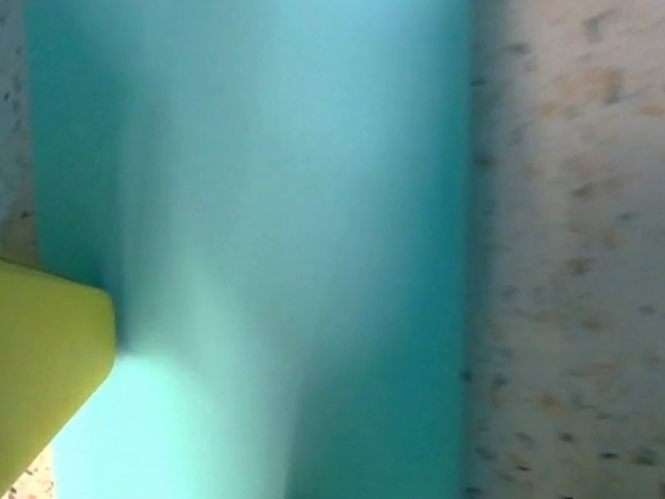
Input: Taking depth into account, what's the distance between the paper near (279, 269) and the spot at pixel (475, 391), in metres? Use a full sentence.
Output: The 3D distance between the paper near (279, 269) and the spot at pixel (475, 391) comes to 0.038m.
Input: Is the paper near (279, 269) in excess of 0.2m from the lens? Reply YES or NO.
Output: NO
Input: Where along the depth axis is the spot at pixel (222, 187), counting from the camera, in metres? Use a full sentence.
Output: Seen from the camera, the spot at pixel (222, 187) lies at a depth of 0.114m.
